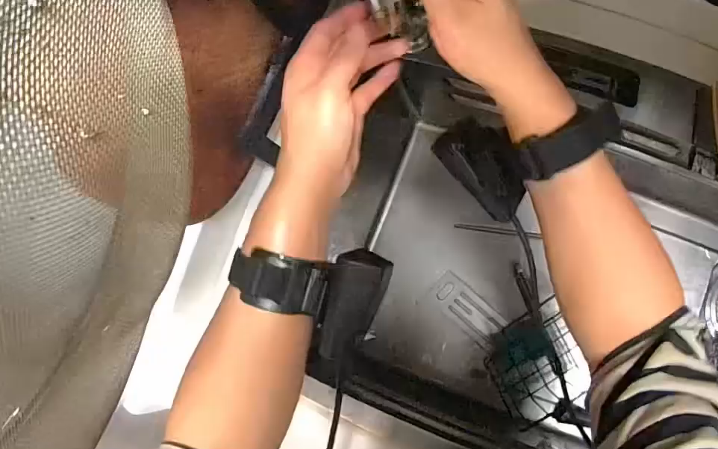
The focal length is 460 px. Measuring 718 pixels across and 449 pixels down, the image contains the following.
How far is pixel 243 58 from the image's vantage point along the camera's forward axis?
34.1 centimetres

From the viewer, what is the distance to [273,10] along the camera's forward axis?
0.349 metres

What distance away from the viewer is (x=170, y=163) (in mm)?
138

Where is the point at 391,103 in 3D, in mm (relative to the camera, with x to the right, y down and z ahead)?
(48, -173, 642)

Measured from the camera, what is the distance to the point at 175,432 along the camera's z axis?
0.867 ft

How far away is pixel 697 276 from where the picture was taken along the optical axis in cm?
50.8

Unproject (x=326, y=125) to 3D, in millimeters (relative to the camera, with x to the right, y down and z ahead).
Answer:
(-19, -59, 269)

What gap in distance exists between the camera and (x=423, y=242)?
25.06 inches

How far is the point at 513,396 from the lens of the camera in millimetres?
522

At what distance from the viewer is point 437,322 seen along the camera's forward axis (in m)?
0.598

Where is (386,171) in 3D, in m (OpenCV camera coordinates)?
(0.039, -0.074, 0.643)

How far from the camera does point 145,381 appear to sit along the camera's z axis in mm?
433
